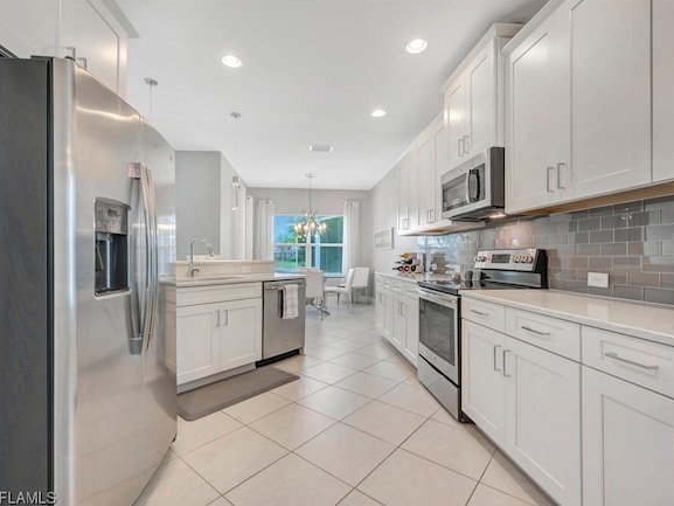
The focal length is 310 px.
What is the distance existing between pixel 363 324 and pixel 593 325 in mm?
4167

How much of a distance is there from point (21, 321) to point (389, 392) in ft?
7.63

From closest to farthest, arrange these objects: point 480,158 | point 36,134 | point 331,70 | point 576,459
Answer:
point 36,134 < point 576,459 < point 480,158 < point 331,70

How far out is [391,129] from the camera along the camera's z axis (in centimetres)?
403

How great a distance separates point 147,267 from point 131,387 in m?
0.51

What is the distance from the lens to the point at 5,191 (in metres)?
0.99

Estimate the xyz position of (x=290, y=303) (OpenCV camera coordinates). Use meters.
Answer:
(-0.49, 0.53, 3.33)

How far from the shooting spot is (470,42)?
7.58ft

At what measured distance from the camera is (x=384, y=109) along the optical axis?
11.4 feet

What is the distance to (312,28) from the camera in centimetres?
221

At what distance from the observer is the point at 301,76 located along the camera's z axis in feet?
9.29

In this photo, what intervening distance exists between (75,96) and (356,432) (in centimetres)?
214

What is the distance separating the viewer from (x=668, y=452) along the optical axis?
2.87 feet

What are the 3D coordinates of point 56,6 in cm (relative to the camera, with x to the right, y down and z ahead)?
(-129, -113, 147)

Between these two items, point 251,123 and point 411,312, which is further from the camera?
point 251,123

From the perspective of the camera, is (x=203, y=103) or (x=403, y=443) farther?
(x=203, y=103)

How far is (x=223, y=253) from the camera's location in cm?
528

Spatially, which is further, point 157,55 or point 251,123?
point 251,123

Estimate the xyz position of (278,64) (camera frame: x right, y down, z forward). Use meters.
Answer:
(-0.49, -1.60, 2.67)

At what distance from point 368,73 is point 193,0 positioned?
141 cm

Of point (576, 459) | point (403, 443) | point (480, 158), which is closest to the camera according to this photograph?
point (576, 459)

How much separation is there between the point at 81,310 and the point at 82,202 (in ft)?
1.16

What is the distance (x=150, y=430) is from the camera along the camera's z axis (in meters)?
1.48
